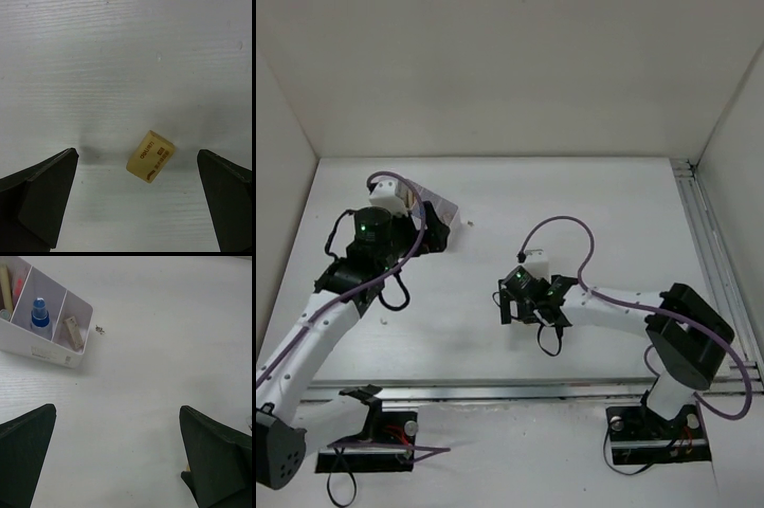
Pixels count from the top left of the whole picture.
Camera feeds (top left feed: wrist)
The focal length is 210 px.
| the yellowish eraser at x=149, y=156 breadth | 2 cm |
| the yellowish eraser at x=149, y=156 size along longest axis | 3 cm |
| depth of the yellowish eraser at x=149, y=156 | 15 cm |
